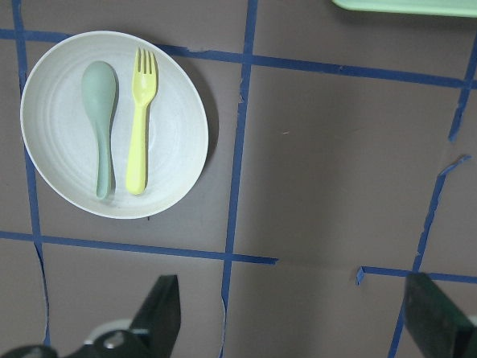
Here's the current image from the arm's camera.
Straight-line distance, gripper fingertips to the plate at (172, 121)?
Approximately 308 mm
